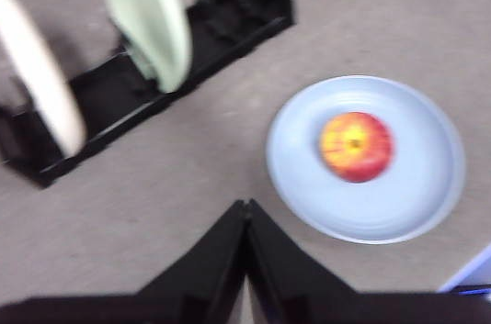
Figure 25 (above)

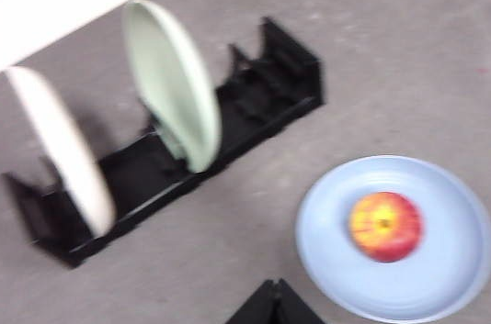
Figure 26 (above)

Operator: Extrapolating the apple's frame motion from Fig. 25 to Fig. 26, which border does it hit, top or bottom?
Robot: bottom
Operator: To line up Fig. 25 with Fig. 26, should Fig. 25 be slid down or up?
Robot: down
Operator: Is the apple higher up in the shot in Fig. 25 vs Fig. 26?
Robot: yes
